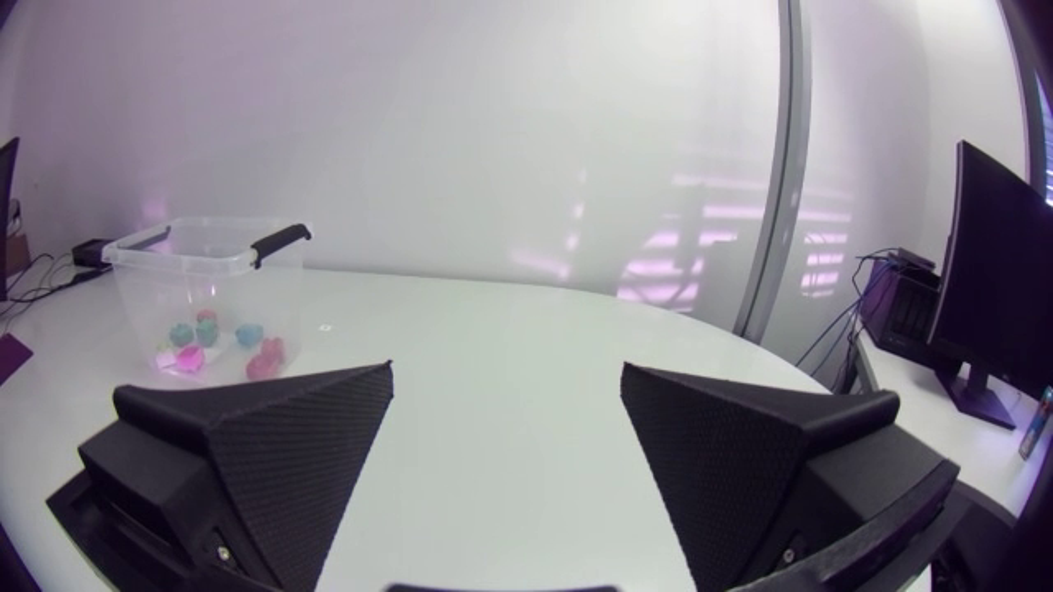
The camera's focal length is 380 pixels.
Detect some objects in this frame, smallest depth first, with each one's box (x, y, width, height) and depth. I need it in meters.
- teal toy: [196, 317, 23, 30], 0.291 m
- pink toy: [247, 354, 33, 28], 0.366 m
- pink toy: [260, 337, 25, 28], 0.386 m

